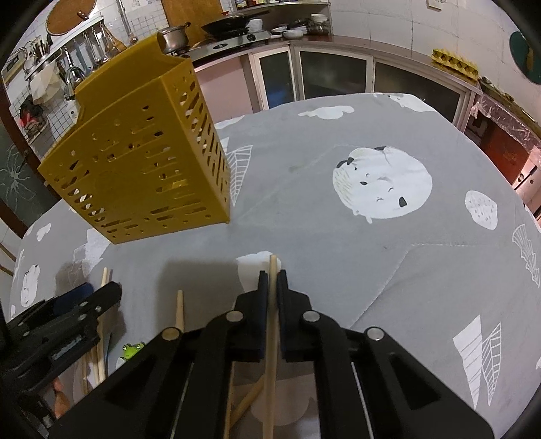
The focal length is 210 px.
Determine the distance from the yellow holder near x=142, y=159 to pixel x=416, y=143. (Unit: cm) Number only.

28.8

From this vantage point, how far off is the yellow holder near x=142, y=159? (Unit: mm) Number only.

116

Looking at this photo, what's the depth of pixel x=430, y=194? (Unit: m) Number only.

0.159

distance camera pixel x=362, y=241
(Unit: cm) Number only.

14.7

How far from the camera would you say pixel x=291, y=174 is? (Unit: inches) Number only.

7.7

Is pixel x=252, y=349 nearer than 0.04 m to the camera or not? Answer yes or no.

No

